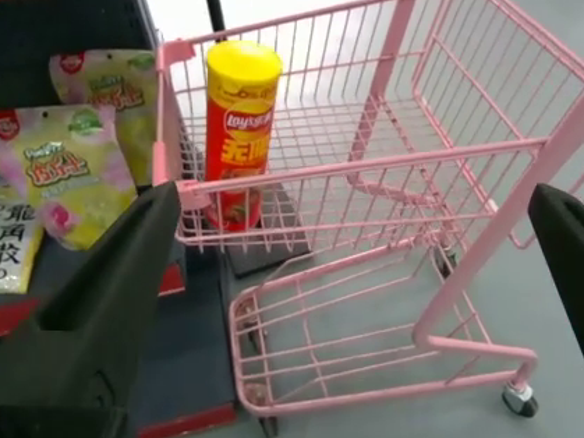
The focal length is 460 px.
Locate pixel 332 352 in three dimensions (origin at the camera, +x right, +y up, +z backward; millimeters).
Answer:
(93, -313, -1079)

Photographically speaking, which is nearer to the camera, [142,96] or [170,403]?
[142,96]

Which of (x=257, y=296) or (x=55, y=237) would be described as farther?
(x=257, y=296)

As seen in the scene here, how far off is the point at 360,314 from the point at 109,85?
0.766 meters

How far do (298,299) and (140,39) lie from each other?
2.250 ft

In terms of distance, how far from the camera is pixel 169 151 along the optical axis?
499mm

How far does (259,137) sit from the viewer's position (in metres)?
0.450

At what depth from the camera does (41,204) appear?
2.005ft

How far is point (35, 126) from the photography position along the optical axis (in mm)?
569

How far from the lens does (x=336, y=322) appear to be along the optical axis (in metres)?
1.125

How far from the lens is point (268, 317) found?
43.34 inches

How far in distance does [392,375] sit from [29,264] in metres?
0.766

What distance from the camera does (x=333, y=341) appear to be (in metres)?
1.097

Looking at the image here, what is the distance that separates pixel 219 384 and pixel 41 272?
0.410 m

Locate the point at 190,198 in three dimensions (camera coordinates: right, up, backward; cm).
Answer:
(-9.5, 1.9, -42.9)

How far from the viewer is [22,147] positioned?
57.4 cm

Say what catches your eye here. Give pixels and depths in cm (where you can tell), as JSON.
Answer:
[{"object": "red canister", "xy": [239, 138], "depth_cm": 44.2}, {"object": "cart", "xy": [502, 144]}]

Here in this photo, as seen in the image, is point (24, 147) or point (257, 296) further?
point (257, 296)
